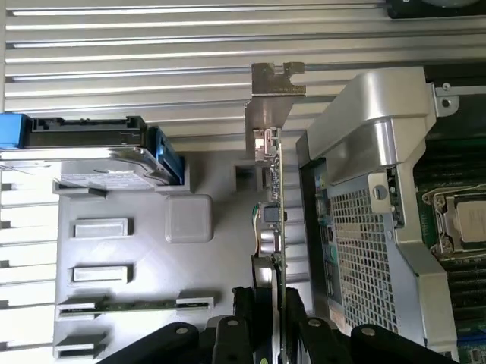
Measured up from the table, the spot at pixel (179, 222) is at 14.1cm.
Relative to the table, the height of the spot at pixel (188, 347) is 22.1cm.
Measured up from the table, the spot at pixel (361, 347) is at 22.4cm.
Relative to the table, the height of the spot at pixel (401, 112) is 16.8cm.
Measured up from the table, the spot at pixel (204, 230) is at 14.2cm.
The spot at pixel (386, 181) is 15.1cm above the table.
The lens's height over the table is 32.3cm.
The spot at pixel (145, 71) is 0.0cm above the table.
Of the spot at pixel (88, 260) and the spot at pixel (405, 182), the spot at pixel (88, 260) is lower.
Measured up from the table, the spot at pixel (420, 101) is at 16.8cm.
